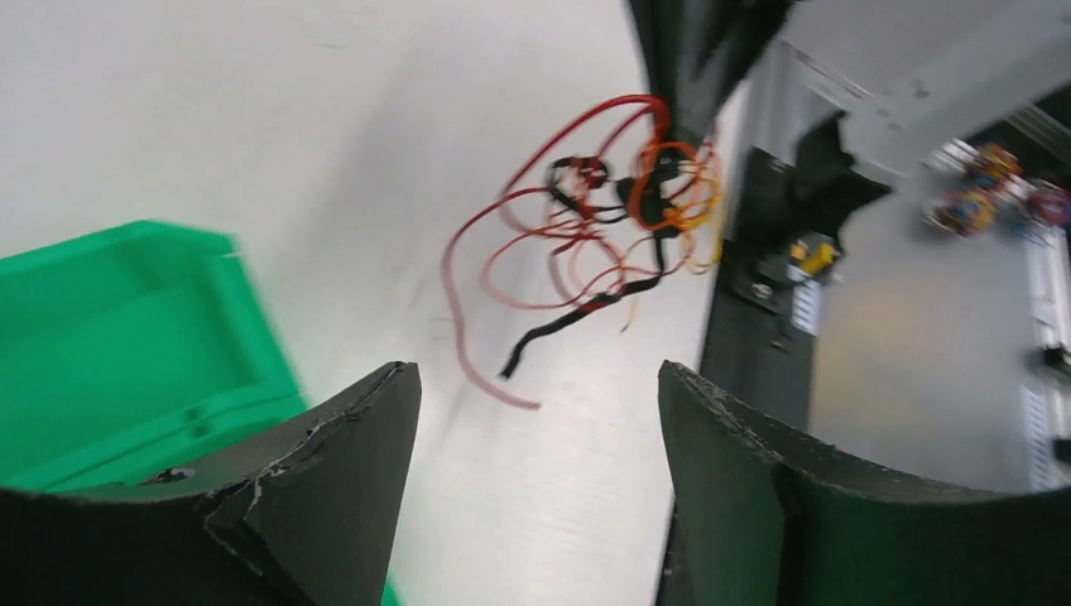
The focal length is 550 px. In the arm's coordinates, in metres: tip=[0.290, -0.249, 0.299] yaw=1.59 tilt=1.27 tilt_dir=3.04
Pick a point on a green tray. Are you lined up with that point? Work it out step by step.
Green tray: pixel (147, 378)
Spot straight below the gripper: (405, 464)
Error right in the picture ≈ -0.169 m
Error up in the picture ≈ 0.046 m
Picture right, in the arm's axes = (cos(yaw), sin(yaw)) = (cos(1.59), sin(1.59)) = (-0.019, 1.000)
Picture up, in the arm's axes = (-sin(yaw), cos(yaw)) = (-1.000, -0.019)
Move = error right × picture right + error up × picture up = -0.169 × (-0.019, 1.000) + 0.046 × (-1.000, -0.019) = (-0.043, -0.170) m
New position = tip + move = (0.290, -0.249) + (-0.043, -0.170) = (0.247, -0.419) m
Length of the move = √((-0.043)² + (-0.170)²) = 0.175 m
Lined up (within 0.02 m)? 0.175 ≥ 0.02, so no
